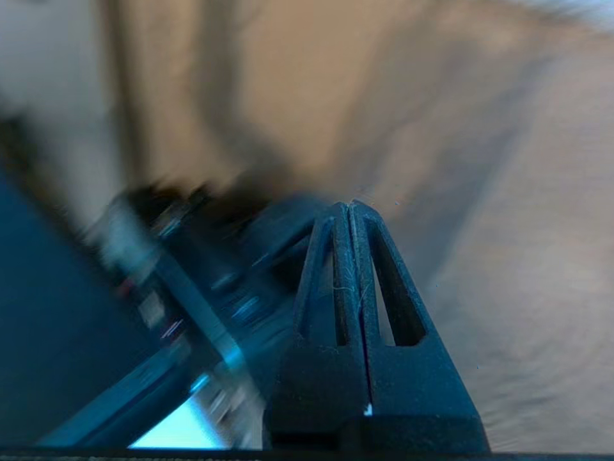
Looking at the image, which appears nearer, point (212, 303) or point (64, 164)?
point (212, 303)

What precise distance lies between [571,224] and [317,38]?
0.34 m

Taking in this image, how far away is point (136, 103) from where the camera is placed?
0.92 metres

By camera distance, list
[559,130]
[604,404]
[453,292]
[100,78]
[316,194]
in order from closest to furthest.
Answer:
[559,130]
[604,404]
[453,292]
[316,194]
[100,78]

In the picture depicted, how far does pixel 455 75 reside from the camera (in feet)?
1.24

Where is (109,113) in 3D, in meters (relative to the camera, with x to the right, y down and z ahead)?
(-0.434, -0.256, 0.916)

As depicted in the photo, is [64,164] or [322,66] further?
[64,164]

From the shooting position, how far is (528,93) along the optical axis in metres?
0.34

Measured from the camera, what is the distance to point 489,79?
356 mm

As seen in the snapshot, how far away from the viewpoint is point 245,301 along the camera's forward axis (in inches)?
16.46

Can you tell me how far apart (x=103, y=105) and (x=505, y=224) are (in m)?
0.85

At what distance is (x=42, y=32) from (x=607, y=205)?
89.8cm

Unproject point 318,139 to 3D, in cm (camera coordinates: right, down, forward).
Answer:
(1.5, -12.0, 55.0)

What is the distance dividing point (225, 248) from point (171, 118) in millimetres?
500

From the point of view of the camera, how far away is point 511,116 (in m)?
0.35

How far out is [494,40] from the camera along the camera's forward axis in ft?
1.12

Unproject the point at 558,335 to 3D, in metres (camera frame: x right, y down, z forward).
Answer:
(0.238, 0.100, 0.384)

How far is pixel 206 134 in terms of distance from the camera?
0.78 meters

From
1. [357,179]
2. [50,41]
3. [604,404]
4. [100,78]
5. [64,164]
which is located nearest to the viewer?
[604,404]

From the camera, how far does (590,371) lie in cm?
37.3

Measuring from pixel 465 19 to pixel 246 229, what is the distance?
320 mm

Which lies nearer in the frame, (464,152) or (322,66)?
(464,152)

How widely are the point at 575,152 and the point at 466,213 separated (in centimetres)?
11.6
